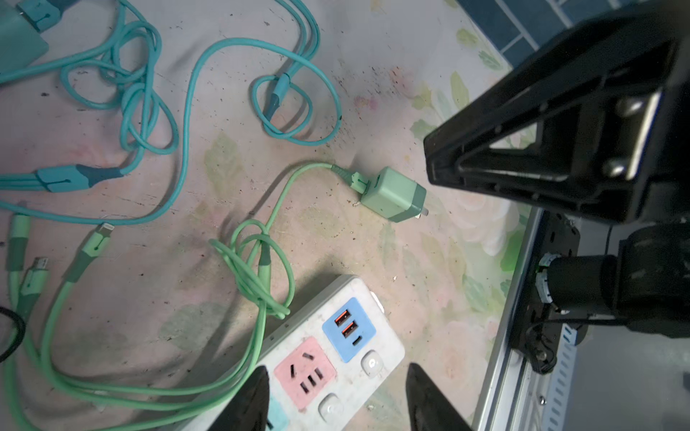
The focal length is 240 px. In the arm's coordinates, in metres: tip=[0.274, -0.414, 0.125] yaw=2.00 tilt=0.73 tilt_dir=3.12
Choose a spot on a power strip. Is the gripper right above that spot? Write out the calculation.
Power strip: at (334, 352)
Spot straight below the gripper: (290, 334)
Error right in the image ≈ 0.033 m
Error up in the image ≈ -0.014 m
Image right, in the arm's axes = (cos(yaw), sin(yaw)) = (cos(2.00), sin(2.00)) = (-0.416, 0.909)
Image up, in the arm's axes = (-sin(yaw), cos(yaw)) = (-0.909, -0.416)
Move = error right · image right + error up · image up = 0.033 · (-0.416, 0.909) + (-0.014) · (-0.909, -0.416) = (-0.001, 0.036) m
New position = tip + move = (0.274, -0.414) + (-0.001, 0.036) = (0.273, -0.378) m
Distance to move = √((-0.001)² + 0.036²) = 0.036 m
Lined up (within 0.02 m)? 0.036 ≥ 0.02, so no
